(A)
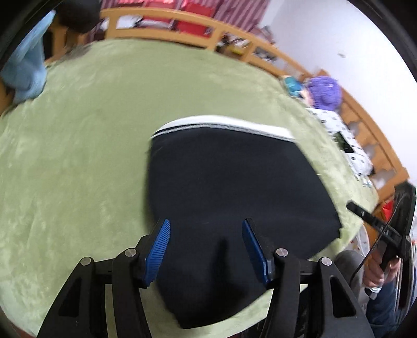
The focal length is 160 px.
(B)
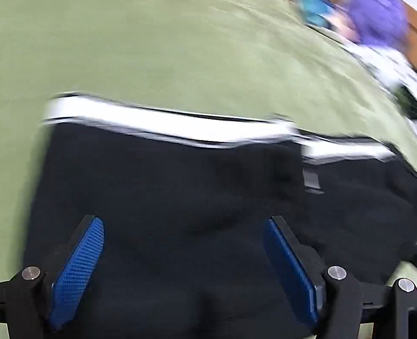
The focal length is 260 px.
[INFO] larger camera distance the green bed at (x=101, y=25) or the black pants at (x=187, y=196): green bed
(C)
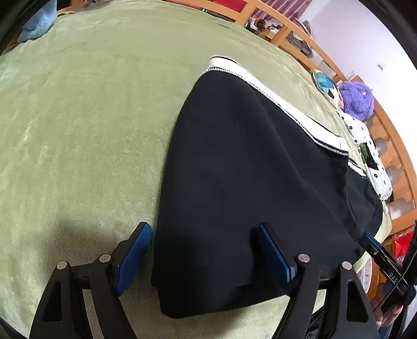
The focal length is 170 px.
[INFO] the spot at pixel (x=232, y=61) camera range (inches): 7
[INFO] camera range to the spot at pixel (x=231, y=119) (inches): 6
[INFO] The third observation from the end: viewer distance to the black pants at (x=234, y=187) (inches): 9
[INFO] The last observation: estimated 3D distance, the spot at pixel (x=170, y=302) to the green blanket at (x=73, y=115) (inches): 7
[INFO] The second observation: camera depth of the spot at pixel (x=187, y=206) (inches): 9
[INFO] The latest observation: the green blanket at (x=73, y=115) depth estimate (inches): 5
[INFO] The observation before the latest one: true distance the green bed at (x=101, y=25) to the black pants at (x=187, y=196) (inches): 16
